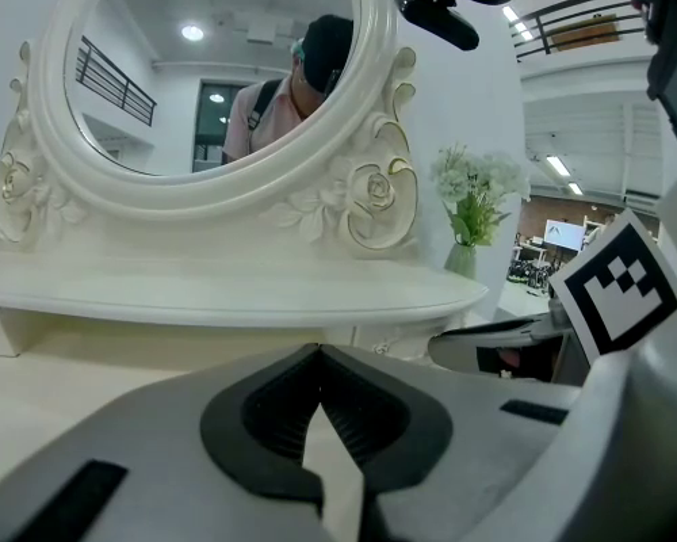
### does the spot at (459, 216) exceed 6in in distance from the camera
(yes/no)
Yes.

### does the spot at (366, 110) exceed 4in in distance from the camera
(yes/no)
Yes.

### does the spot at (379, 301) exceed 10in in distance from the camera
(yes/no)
No.

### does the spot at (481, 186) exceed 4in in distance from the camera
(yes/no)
Yes.

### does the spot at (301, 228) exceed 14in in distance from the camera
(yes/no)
No.

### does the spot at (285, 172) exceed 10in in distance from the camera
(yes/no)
No.

